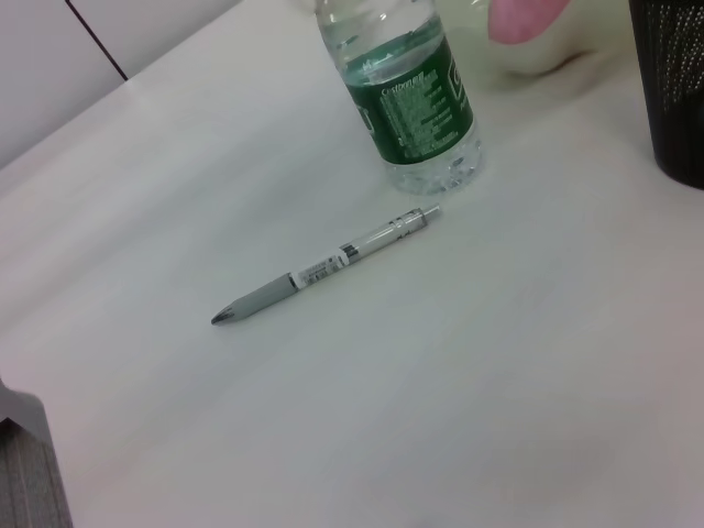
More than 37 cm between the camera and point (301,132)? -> Yes
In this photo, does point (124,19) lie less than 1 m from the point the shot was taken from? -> Yes
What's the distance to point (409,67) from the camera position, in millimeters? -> 338
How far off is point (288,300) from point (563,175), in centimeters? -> 16.8
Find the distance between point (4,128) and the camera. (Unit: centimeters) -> 76.2
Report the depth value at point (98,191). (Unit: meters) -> 0.602
